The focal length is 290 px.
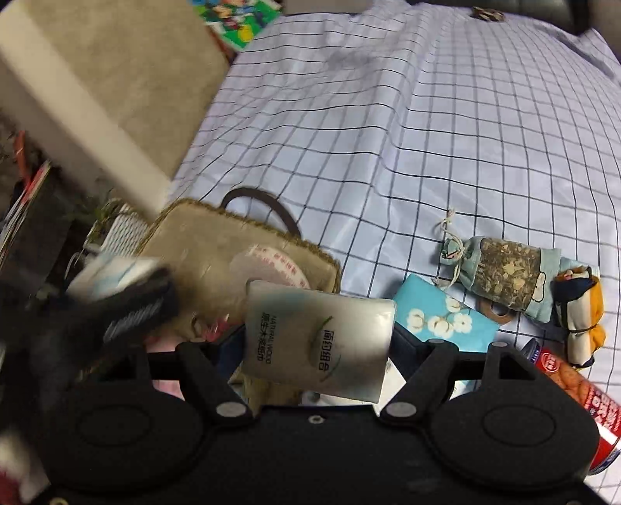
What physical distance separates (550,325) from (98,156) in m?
0.662

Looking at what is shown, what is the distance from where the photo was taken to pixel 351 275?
30.6cm

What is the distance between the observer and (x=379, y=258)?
0.308 m

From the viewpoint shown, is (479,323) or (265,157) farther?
(265,157)

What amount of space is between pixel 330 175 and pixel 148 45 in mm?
468

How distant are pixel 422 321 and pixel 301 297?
0.454 ft

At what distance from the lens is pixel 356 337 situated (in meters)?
0.127

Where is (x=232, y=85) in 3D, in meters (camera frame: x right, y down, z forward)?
(-0.188, -0.387, 0.550)

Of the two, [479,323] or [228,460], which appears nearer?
[228,460]

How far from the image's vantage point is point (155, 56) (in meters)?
0.402

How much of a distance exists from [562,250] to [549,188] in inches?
3.11

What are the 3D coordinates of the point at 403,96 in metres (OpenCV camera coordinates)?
(0.120, -0.221, 0.343)

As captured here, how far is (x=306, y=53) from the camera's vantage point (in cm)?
49.7

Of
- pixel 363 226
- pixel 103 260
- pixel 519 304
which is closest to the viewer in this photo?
pixel 103 260

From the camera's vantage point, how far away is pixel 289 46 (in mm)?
500

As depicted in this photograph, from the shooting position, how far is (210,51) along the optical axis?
0.512 m

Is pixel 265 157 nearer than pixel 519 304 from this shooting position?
No

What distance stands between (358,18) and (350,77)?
23.2cm

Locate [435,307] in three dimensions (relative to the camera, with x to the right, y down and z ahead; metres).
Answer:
(0.101, 0.042, 0.231)

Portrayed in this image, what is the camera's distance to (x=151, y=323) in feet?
0.455

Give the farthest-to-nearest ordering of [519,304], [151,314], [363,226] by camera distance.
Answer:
[363,226] → [519,304] → [151,314]

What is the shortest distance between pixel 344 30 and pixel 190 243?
516mm

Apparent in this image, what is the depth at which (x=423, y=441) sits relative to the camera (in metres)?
0.051
